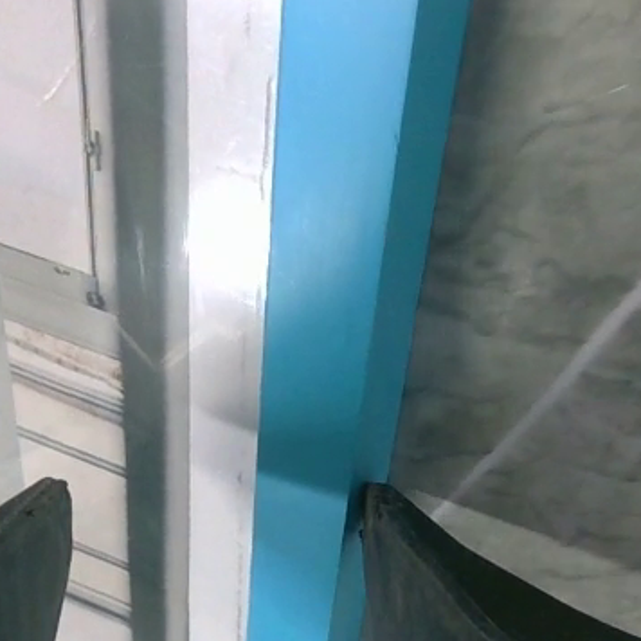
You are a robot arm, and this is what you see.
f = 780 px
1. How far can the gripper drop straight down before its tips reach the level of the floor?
I'd estimate 2.4 cm.
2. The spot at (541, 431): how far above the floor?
It's 0.0 cm up.
